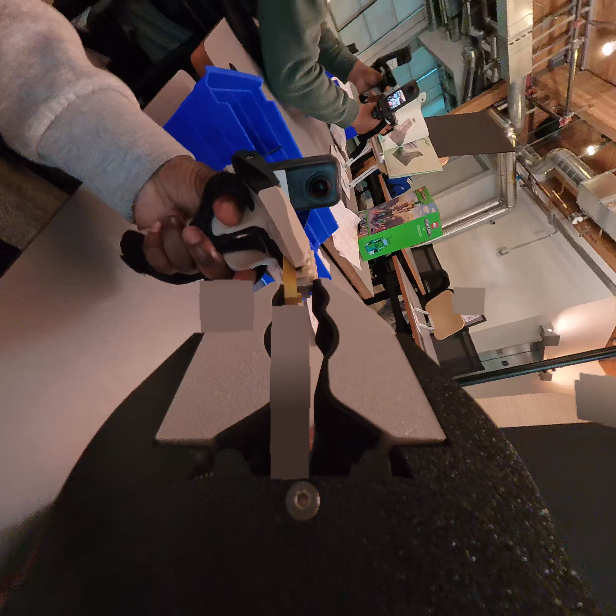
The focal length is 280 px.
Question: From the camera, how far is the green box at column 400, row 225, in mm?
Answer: 883

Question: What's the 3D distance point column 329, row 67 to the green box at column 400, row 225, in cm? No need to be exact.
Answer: 46

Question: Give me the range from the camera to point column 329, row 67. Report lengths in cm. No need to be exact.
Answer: 73

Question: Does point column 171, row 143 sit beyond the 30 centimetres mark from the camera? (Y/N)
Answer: N

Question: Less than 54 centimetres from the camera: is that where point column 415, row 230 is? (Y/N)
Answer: N

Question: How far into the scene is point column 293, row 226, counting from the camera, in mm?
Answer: 149

